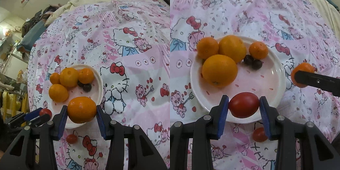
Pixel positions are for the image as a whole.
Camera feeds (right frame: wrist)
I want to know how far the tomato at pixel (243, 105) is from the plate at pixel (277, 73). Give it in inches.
Close to 5.7 inches.
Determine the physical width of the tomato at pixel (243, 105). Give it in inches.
It measures about 1.5 inches.
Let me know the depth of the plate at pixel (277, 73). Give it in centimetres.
About 22.4 centimetres.
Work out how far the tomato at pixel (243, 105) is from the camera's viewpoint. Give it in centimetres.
Around 10.9 centimetres.
